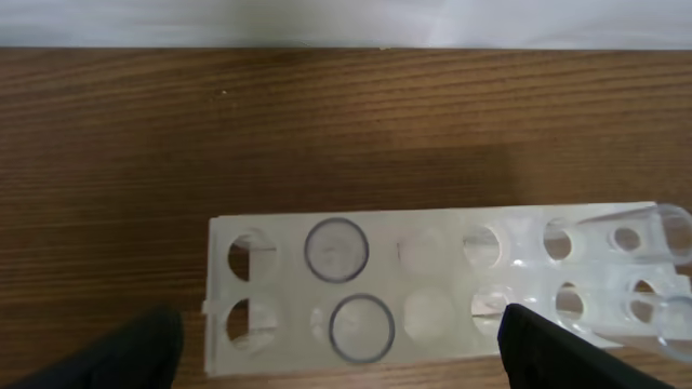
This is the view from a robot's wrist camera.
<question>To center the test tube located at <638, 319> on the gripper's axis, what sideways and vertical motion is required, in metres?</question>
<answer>Right: 0.113m and down: 0.027m</answer>
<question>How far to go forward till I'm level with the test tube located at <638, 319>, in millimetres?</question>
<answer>35mm</answer>
